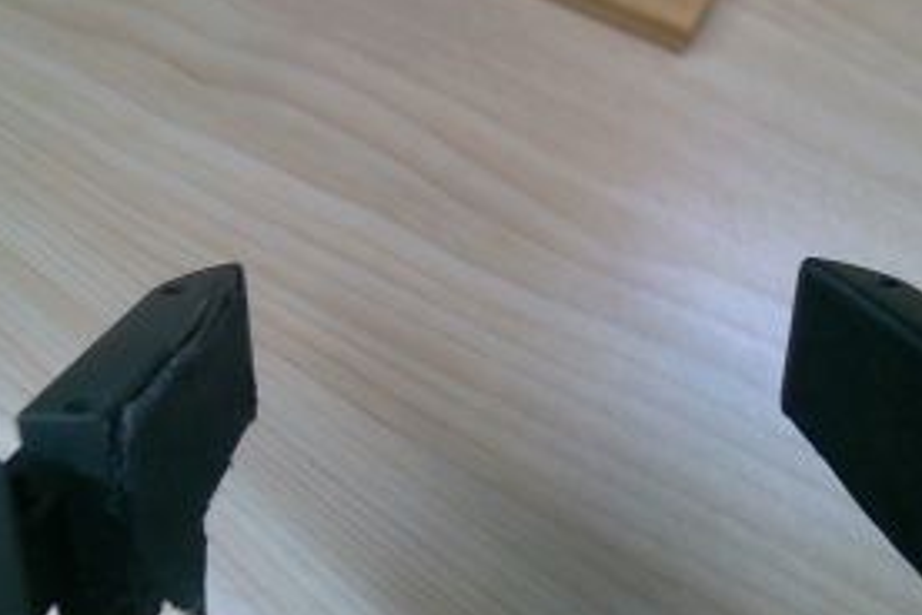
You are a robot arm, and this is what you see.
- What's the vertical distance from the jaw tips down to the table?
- 61 mm.
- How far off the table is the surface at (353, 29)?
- 0 mm.
